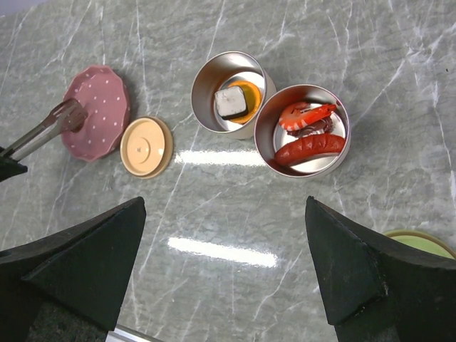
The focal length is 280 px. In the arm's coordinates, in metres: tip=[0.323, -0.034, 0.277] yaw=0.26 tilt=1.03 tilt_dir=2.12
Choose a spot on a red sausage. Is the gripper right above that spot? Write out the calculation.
Red sausage: at (296, 151)
Going straight down, the gripper lands at: (313, 198)
Error right in the picture ≈ -0.015 m
Error up in the picture ≈ 0.062 m
Picture right, in the arm's axes = (cos(yaw), sin(yaw)) = (cos(0.26), sin(0.26)) = (0.966, 0.257)
Picture up, in the arm's axes = (-sin(yaw), cos(yaw)) = (-0.257, 0.966)
Move = error right · picture right + error up · picture up = -0.015 · (0.966, 0.257) + 0.062 · (-0.257, 0.966) = (-0.030, 0.056) m
Goal = tip + move = (0.323, -0.034) + (-0.030, 0.056) = (0.293, 0.022) m
Length of the move = √((-0.030)² + 0.056²) = 0.064 m
Lined up (within 0.02 m)? 0.064 ≥ 0.02, so no
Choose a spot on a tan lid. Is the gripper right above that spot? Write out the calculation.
Tan lid: at (146, 144)
Going straight down, the gripper lands at: (313, 198)
Error right in the picture ≈ -0.290 m
Error up in the picture ≈ 0.095 m
Picture right, in the arm's axes = (cos(yaw), sin(yaw)) = (cos(0.26), sin(0.26)) = (0.966, 0.257)
Picture up, in the arm's axes = (-sin(yaw), cos(yaw)) = (-0.257, 0.966)
Move = error right · picture right + error up · picture up = -0.290 · (0.966, 0.257) + 0.095 · (-0.257, 0.966) = (-0.305, 0.017) m
Goal = tip + move = (0.323, -0.034) + (-0.305, 0.017) = (0.018, -0.017) m
Length of the move = √((-0.305)² + 0.017²) = 0.305 m
Lined up (within 0.02 m)? 0.305 ≥ 0.02, so no
